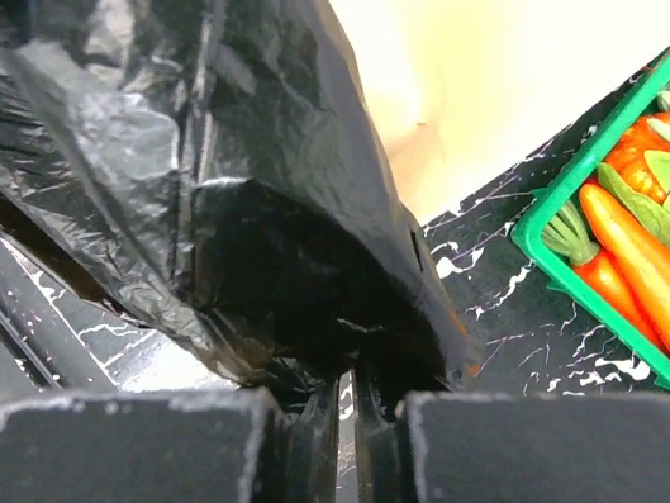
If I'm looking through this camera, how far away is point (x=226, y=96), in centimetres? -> 7.2 centimetres
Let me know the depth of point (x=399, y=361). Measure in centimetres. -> 9.3 centimetres
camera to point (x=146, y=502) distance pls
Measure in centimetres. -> 3.1 centimetres
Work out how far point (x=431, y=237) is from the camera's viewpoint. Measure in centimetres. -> 38.6 centimetres
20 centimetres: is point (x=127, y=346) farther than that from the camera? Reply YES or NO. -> YES
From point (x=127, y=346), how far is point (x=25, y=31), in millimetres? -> 339 millimetres
